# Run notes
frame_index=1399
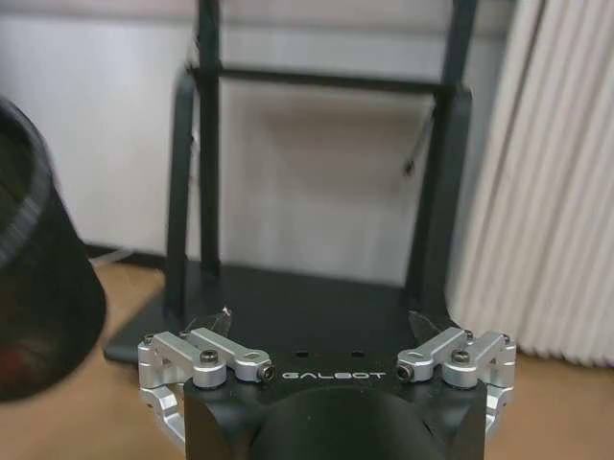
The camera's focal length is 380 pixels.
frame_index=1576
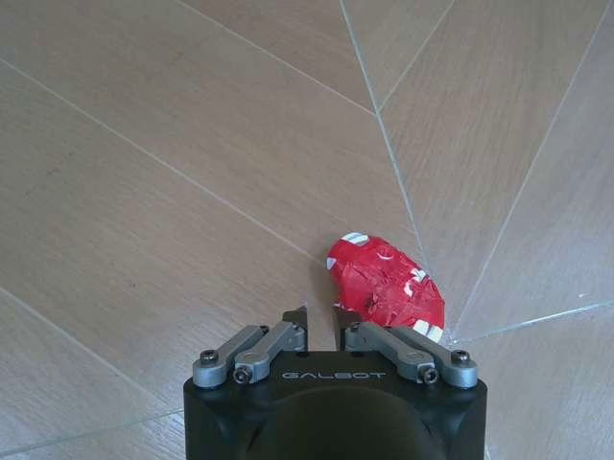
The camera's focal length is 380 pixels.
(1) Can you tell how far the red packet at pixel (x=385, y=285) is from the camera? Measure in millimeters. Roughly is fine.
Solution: About 253 millimeters.
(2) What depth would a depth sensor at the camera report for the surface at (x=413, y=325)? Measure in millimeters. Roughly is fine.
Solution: About 247 millimeters.
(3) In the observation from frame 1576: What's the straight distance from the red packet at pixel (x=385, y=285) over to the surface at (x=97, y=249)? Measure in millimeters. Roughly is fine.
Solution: About 211 millimeters.
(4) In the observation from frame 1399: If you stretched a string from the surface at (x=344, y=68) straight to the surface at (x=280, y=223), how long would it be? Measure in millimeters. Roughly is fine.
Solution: About 429 millimeters.
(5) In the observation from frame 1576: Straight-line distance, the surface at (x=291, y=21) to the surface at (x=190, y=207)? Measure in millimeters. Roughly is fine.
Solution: About 209 millimeters.
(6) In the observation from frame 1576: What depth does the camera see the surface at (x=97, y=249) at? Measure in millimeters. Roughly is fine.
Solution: About 277 millimeters.
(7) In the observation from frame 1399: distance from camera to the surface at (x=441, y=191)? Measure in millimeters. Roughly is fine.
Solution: About 684 millimeters.
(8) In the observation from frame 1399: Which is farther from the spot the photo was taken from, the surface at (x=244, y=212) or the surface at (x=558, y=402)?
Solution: The surface at (x=244, y=212).
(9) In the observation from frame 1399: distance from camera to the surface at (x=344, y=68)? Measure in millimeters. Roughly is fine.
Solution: About 888 millimeters.
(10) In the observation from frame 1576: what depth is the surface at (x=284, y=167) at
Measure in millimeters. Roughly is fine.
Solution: About 311 millimeters.
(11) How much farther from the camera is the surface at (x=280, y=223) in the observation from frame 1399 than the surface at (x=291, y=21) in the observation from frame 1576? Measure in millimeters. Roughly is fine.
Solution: 690 millimeters.
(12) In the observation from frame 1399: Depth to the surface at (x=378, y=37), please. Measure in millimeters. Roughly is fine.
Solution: About 857 millimeters.
